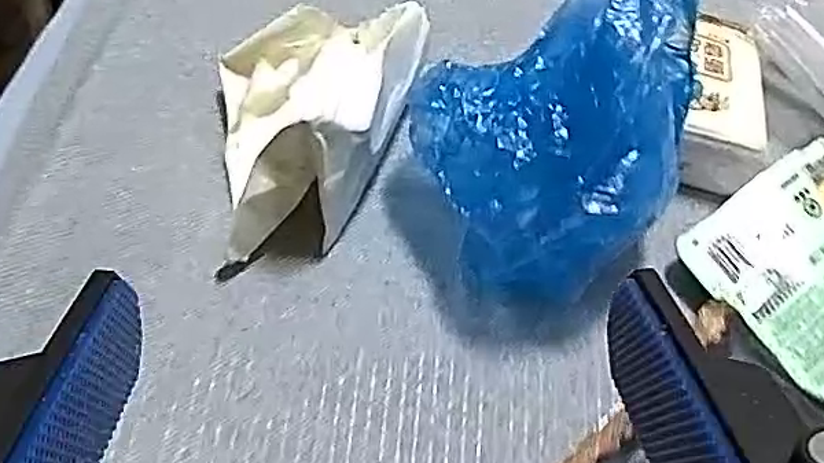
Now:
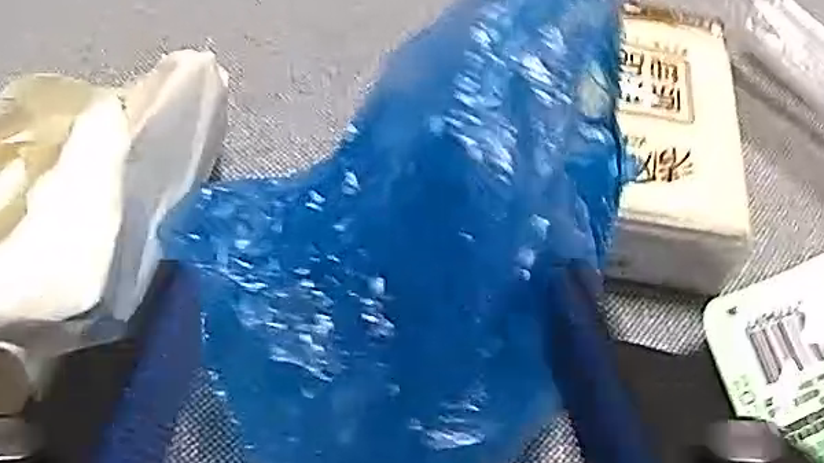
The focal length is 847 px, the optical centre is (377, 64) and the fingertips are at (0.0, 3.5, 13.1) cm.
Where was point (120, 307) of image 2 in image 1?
[373, 143]
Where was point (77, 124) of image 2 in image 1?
[324, 46]
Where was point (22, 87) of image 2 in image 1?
[297, 13]
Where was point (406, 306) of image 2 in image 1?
[576, 123]
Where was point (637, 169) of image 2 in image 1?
[697, 96]
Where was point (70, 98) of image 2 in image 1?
[323, 27]
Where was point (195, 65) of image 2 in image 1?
[416, 11]
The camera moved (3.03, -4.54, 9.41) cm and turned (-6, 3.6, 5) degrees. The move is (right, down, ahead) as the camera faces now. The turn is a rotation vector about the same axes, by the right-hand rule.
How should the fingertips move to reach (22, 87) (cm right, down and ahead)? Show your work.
Same point in image 1: (297, 13)
Lens distortion: too large to triangulate
Depth by eye: about 16.5 cm
Right of the camera: about -7.4 cm
Down from the camera: about 0.5 cm
From the fingertips = (right, down, depth) - fingertips = (-7.4, 0.5, 16.5) - (0.0, 3.5, 13.1) = (-7.4, -3.0, 3.4) cm
If I closed now, would that point be between the fingertips? no
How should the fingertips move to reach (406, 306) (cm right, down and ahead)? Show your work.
Same point in image 1: (576, 123)
Lens distortion: small
Without the rotation = (576, 123) rotated by (6, -3.6, -5) degrees = (521, 19)
Disparity in y = 19 - 306 = -287 px
Pixels from centre = 19 - 64 = -45 px
Depth = (focal length * move down - pixels from centre * move ahead) / disparity = (847 * (-4.54) - (-45) * 9.41) / (-287) = (-3845.38 - (-423.45)) / (-287) = -3421.93 / (-287) = 11.9 cm
Right of the camera = (x - centre x) * depth / focal length = (406 - 377) * 11.9 / 847 = 0.4 cm
Down from the camera = (y - centre y) * depth / focal length = (306 - 64) * 11.9 / 847 = 3.4 cm
From the fingertips = (right, down, depth) - fingertips = (0.4, 3.4, 11.9) - (0.0, 3.5, 13.1) = (0.4, -0.1, -1.2) cm
If I closed now, would that point be between the fingertips? yes
